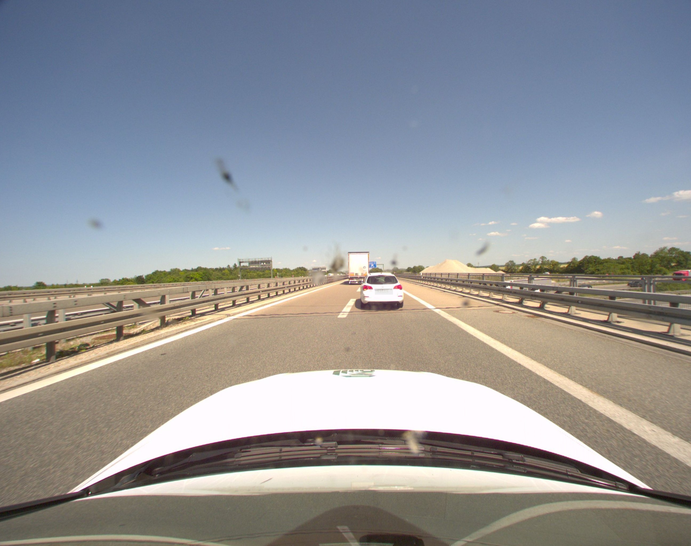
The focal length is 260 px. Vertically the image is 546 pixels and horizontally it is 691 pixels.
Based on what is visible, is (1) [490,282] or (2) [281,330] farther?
(1) [490,282]

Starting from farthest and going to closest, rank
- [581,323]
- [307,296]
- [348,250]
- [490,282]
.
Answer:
[348,250] → [307,296] → [490,282] → [581,323]

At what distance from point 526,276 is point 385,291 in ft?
24.0

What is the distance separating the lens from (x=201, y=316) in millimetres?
8918

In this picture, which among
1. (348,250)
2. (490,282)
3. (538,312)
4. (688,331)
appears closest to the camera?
(688,331)

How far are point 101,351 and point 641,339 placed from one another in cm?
1088

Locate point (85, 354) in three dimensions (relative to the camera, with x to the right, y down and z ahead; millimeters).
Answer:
(-5149, 1601, 5029)

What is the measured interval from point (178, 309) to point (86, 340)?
79.4 inches

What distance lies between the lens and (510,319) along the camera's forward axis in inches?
309

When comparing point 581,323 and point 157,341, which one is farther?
point 581,323

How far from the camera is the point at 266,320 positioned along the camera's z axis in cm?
837

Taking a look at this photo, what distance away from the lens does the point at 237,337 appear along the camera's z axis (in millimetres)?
6213

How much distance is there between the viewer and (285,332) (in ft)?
21.6

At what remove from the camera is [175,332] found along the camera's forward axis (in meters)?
6.78

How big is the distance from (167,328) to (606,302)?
11.4m

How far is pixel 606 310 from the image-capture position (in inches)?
254

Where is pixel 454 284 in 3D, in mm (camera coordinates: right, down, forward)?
(7378, 918, 18282)

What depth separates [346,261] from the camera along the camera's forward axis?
31.2m

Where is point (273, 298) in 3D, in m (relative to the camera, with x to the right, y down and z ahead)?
(-4.53, 1.56, 15.21)

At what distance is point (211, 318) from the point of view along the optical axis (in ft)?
27.9

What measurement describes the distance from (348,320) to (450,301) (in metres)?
6.78

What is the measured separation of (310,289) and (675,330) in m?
19.7

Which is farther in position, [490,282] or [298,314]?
[490,282]
